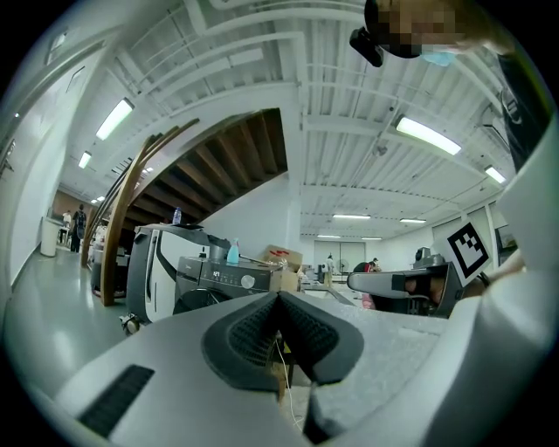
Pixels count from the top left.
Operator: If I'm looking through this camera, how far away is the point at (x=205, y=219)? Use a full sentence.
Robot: From the viewpoint of this photo, the point at (x=205, y=219) is 7.6 feet away.
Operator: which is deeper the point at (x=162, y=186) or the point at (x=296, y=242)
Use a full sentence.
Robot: Comparing the point at (x=296, y=242) and the point at (x=162, y=186), the more distant object is the point at (x=296, y=242).
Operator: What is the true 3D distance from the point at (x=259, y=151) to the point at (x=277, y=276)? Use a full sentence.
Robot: The distance from the point at (x=259, y=151) to the point at (x=277, y=276) is 5.8 feet.
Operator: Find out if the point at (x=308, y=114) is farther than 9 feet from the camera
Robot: no
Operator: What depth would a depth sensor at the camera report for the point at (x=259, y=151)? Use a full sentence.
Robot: The estimated depth of the point at (x=259, y=151) from the camera is 6.0 feet.
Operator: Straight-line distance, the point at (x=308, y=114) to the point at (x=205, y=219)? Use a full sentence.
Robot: The straight-line distance between the point at (x=308, y=114) and the point at (x=205, y=219) is 7.8 feet.
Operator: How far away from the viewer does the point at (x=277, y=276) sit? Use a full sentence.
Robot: The distance from the camera to the point at (x=277, y=276) is 2.6 feet.
